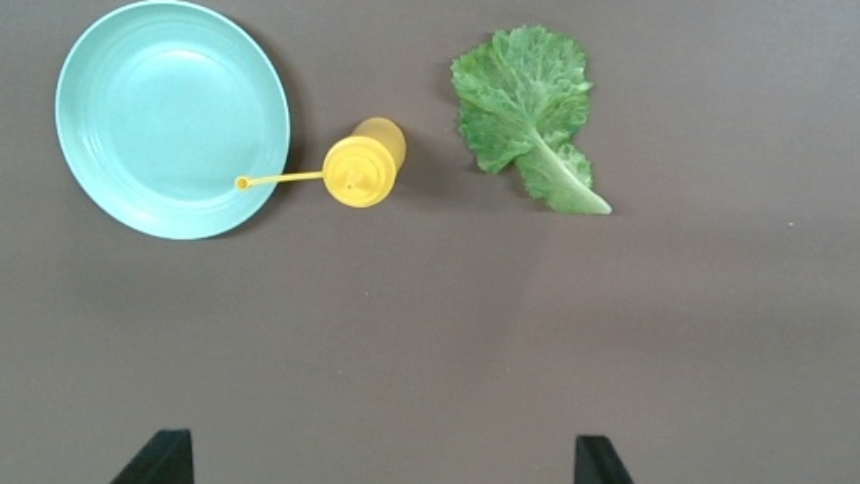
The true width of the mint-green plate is 7.7 inches.
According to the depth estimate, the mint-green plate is 22.0 inches from the camera.
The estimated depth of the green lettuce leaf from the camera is 21.0 inches.
